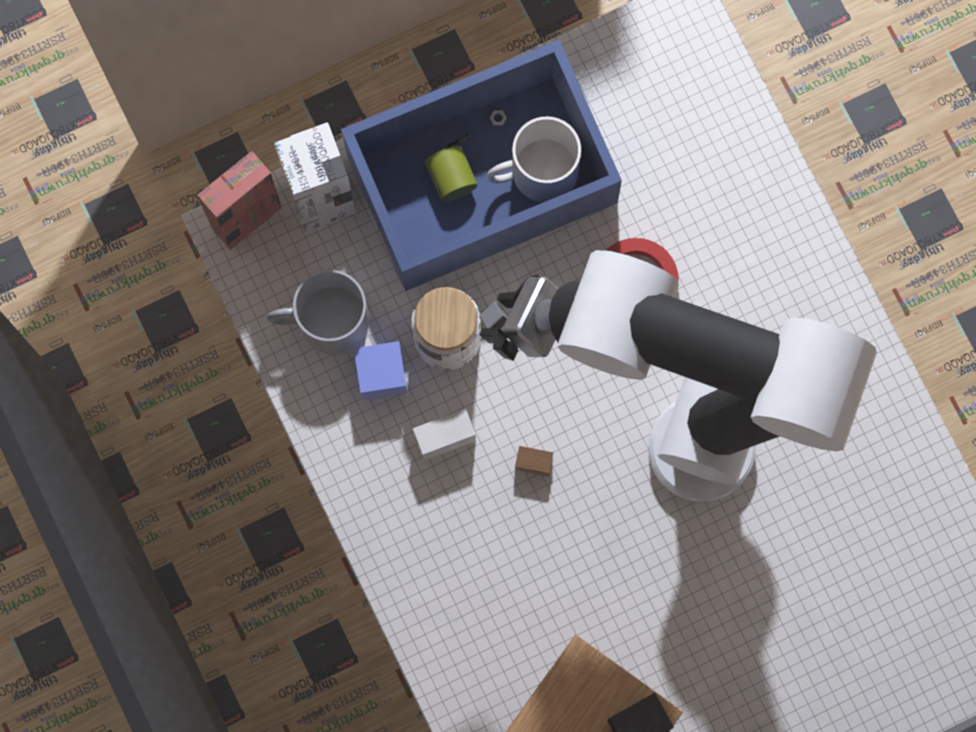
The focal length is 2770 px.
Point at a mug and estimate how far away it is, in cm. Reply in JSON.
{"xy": [328, 312], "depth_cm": 357.4}
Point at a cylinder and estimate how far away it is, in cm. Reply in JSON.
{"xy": [450, 173], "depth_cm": 355.6}
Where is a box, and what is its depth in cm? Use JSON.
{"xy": [315, 176], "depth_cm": 340.6}
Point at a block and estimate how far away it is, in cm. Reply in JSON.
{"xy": [494, 316], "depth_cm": 317.9}
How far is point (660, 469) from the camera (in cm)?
350.5
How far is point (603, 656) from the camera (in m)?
3.310
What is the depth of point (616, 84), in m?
3.632
